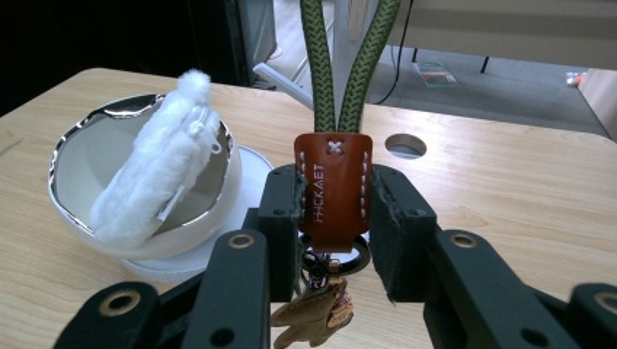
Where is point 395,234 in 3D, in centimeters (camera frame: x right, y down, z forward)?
(2.1, 1.5, 7.6)

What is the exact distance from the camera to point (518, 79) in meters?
1.813

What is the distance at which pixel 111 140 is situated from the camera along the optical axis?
10.52 inches

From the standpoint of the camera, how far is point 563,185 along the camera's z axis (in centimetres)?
33.6

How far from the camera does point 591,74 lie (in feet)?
5.485

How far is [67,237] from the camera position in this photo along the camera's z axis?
11.60 inches

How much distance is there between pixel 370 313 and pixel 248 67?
1.475 m

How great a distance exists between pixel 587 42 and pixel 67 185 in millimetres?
1646

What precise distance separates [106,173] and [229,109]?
20.5 centimetres

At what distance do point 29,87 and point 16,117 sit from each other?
0.722 metres

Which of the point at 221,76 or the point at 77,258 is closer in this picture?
the point at 77,258

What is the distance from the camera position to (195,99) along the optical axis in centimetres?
21.0

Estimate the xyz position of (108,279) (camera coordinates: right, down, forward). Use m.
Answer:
(-0.167, 0.089, 0.263)

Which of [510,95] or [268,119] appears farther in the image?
[510,95]

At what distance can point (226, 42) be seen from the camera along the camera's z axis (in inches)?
51.77

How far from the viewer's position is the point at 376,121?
1.393 ft

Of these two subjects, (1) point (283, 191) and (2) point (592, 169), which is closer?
(1) point (283, 191)
